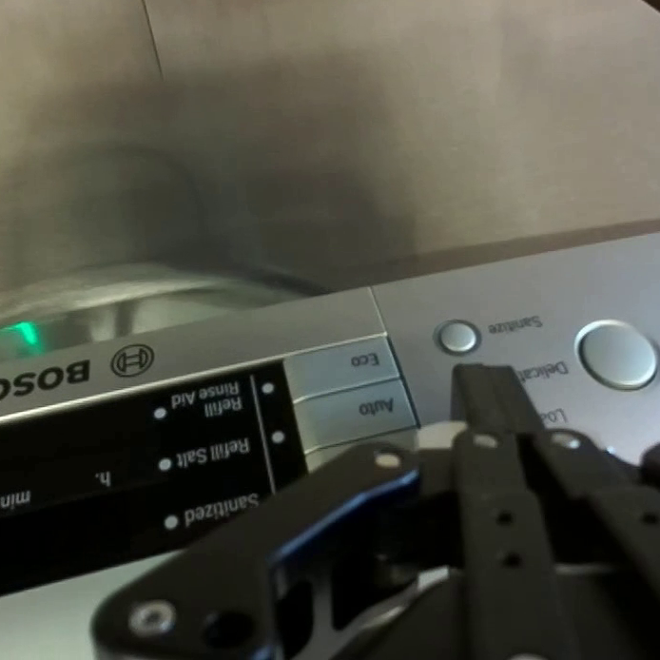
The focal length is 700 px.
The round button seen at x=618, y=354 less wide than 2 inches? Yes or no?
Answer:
yes
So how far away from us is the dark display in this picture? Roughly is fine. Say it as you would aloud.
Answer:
seven inches
